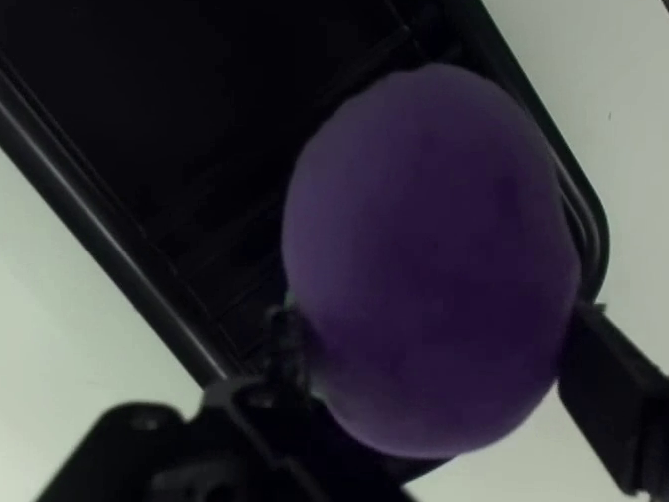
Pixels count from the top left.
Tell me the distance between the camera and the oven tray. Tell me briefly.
Approximately 24.2 centimeters.
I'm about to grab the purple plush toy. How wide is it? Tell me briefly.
Looks like 6.6 centimeters.
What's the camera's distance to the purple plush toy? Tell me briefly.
About 15.0 centimeters.
